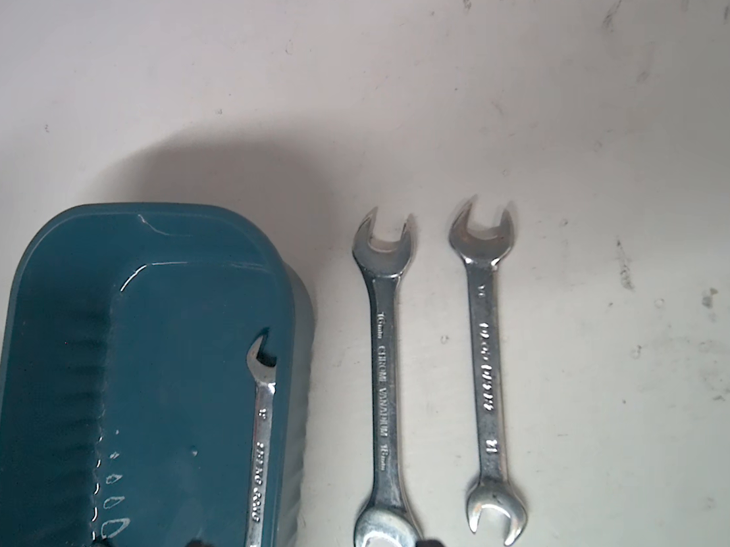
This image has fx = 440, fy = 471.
Of the spot at (101, 290) and the spot at (671, 528), the one nearer the lens is the spot at (671, 528).
Measured from the camera, the spot at (87, 509) is 24.8 cm away.
The distance from the spot at (485, 254) to the spot at (101, 290) is 22.6 cm.
The distance between the camera and the spot at (79, 179) comes out to 29.8 cm.
Going straight from the spot at (79, 179) to the spot at (87, 509) covers 21.0 cm.
Relative to the camera, the spot at (365, 408) sits at a depth of 23.3 cm.
The distance between the lens and the spot at (407, 187) is 24.7 cm.
